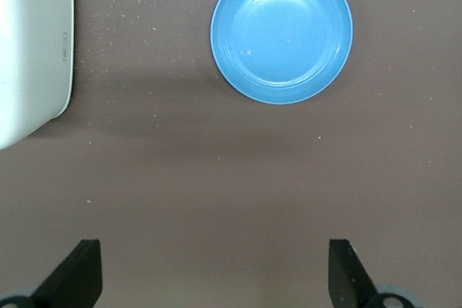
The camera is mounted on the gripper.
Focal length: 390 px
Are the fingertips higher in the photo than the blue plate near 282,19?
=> no
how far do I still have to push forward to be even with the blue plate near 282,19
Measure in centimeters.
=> 39.8
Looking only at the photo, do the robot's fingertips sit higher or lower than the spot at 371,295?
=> higher
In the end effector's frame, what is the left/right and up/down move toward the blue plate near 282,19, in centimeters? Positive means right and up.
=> (6.9, 14.4)
